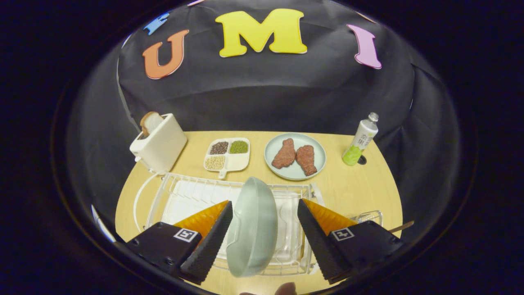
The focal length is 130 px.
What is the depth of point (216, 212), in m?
0.110
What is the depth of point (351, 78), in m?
0.403
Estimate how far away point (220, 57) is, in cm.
37.1
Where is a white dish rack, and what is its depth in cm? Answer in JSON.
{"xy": [188, 194], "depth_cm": 32.6}
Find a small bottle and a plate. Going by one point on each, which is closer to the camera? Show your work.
Small bottle: pixel (368, 129), depth: about 27.4 cm
Plate: pixel (292, 172), depth: about 39.2 cm
Comparison: 27.4 < 39.2
Closer to the camera: small bottle
